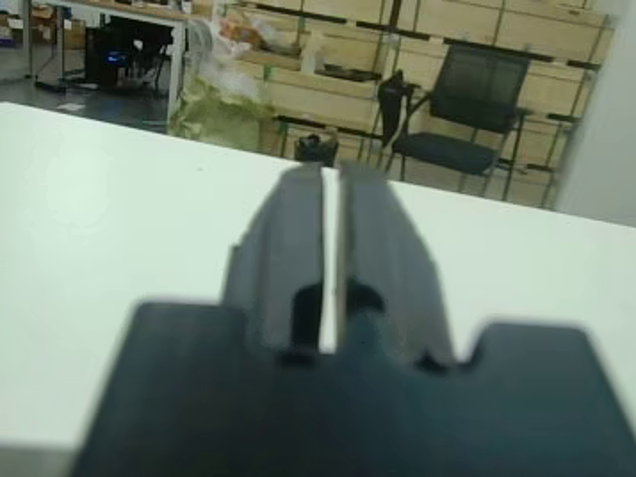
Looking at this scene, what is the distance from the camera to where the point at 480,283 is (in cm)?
40.4

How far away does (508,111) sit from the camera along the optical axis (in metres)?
2.14

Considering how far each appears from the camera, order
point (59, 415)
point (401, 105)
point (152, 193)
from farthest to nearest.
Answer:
point (401, 105) > point (152, 193) > point (59, 415)

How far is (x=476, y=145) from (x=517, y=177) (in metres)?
0.43

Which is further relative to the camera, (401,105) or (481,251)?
(401,105)

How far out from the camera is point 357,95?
232.4cm

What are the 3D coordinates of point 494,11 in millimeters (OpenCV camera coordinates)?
(779, -1004, 2271)

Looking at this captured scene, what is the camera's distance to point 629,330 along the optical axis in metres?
0.38

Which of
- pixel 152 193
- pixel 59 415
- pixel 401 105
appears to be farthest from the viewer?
pixel 401 105

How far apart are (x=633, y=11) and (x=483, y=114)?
2.306ft

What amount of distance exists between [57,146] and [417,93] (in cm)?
195.2

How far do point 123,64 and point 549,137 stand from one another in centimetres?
264.2

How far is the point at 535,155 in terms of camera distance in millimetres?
2403

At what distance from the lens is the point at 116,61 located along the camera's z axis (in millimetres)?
3398

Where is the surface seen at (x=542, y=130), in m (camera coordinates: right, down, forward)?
(1.021, -0.491, 2.358)

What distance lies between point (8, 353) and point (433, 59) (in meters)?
2.27

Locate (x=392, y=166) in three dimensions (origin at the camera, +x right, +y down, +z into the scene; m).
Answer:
(0.333, -0.322, 2.321)

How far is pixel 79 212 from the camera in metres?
0.40

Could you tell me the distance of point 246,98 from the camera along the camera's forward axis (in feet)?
7.01

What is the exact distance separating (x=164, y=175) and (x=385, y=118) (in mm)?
1874

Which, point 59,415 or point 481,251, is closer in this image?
point 59,415

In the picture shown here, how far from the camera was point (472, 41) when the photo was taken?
2.33 meters

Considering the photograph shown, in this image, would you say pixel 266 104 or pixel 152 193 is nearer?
pixel 152 193
